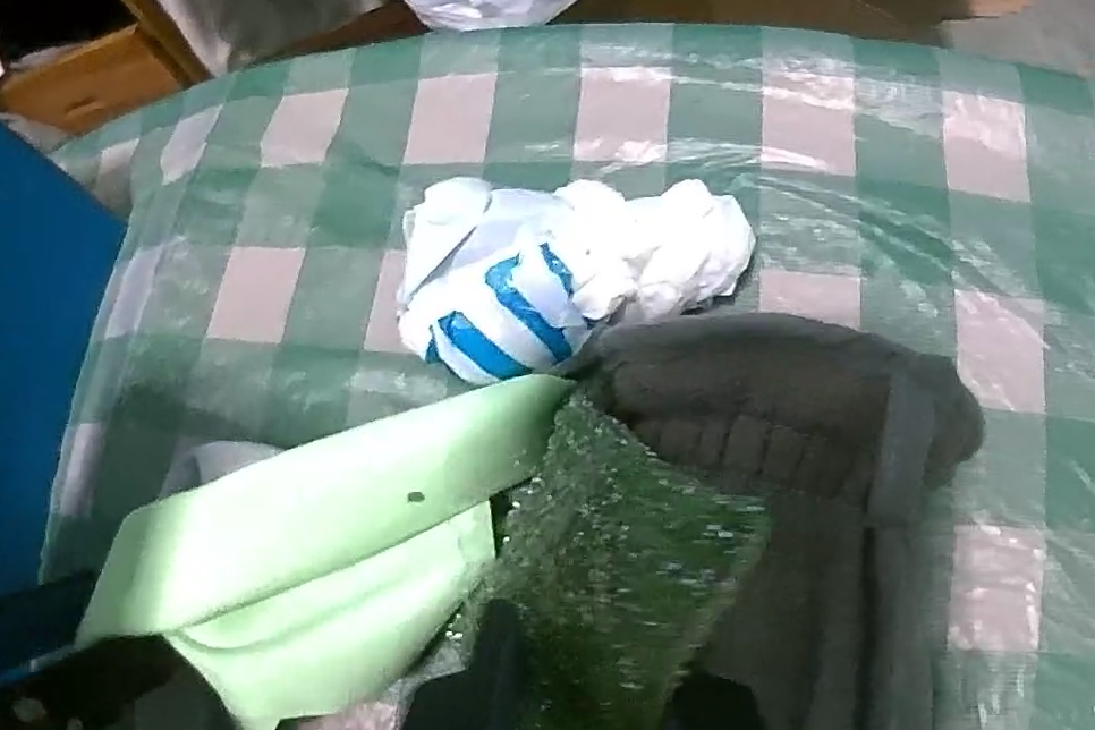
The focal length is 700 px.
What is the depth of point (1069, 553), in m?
0.162
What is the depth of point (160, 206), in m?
0.232
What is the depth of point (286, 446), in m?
0.203
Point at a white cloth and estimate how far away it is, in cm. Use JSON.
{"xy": [515, 277], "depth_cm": 15.9}
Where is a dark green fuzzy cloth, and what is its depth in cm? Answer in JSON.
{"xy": [621, 563], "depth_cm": 11.3}
